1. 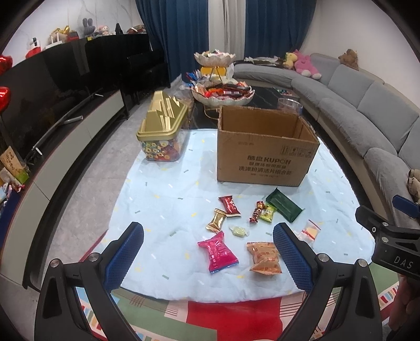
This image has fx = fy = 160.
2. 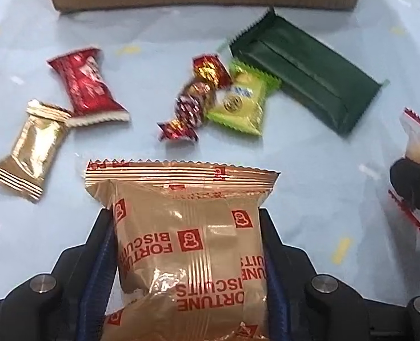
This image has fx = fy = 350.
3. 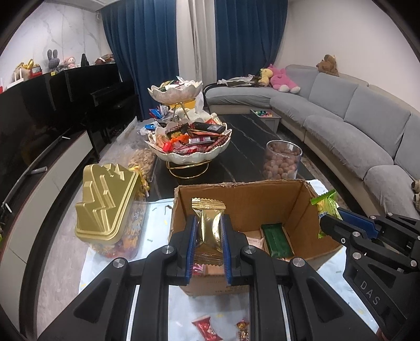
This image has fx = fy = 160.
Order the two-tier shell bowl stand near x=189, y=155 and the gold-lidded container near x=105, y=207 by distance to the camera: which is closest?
The gold-lidded container
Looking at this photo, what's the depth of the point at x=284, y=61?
Roughly 203.4 centimetres
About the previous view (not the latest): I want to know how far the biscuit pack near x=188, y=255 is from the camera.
Roughly 8.6 centimetres
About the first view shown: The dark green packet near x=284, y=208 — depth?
Roughly 34.7 centimetres
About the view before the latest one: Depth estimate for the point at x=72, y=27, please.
Roughly 21.6 centimetres
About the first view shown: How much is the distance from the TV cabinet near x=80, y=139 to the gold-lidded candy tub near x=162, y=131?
Roughly 103.3 centimetres
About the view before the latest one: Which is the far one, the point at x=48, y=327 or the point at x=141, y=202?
The point at x=141, y=202
